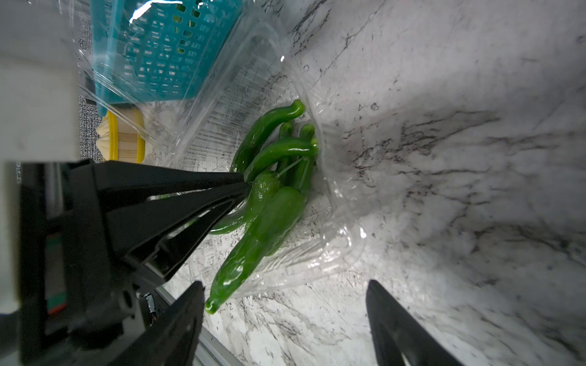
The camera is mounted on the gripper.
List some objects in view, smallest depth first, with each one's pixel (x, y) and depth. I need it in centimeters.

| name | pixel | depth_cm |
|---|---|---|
| green chili pepper | [282, 212] | 13.2 |
| green chili pepper | [301, 180] | 15.4 |
| green chili pepper | [274, 152] | 15.6 |
| green chili pepper | [285, 174] | 15.9 |
| green chili pepper | [253, 142] | 17.9 |
| teal plastic basket | [150, 50] | 20.1 |
| clear plastic container | [259, 77] | 20.7 |

